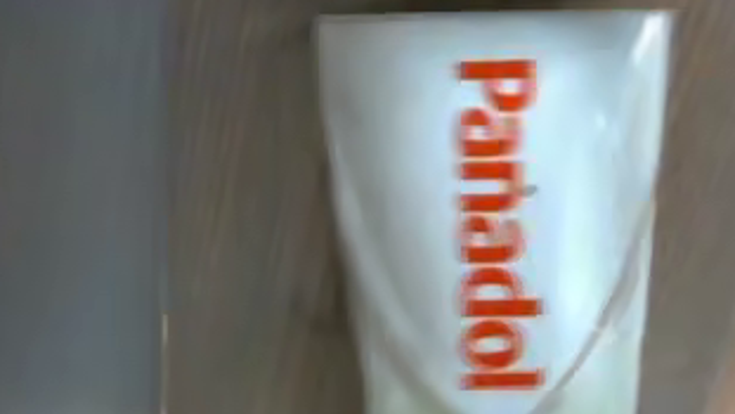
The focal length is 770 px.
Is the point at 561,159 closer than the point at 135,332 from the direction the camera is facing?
Yes

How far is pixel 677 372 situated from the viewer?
150 mm

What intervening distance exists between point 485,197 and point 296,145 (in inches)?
1.98

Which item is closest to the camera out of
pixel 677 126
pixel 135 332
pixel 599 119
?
pixel 599 119

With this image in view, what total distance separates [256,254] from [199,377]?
0.102 feet

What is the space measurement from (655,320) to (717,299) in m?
0.013

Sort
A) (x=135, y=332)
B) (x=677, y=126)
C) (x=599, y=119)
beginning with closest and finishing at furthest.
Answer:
(x=599, y=119)
(x=677, y=126)
(x=135, y=332)

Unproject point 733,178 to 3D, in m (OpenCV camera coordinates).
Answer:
(0.069, -0.006, 0.139)

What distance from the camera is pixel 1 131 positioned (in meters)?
0.159

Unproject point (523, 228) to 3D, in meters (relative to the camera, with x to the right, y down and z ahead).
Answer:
(0.023, 0.003, 0.112)

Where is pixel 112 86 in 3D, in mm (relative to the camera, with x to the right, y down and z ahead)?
(-47, -22, 154)

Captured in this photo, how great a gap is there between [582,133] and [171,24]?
81 mm

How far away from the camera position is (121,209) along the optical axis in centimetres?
15.9

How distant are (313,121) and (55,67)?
49 mm

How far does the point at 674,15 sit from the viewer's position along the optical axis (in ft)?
0.442

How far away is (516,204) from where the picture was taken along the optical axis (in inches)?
4.37

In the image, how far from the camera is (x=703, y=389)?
15.0cm

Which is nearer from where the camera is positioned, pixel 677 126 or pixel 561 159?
pixel 561 159

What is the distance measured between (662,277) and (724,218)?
0.016 meters

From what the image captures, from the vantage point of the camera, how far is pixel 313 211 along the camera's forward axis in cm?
15.3

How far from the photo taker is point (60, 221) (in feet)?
0.531

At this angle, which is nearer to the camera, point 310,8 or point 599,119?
point 599,119

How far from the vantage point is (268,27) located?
0.146 metres
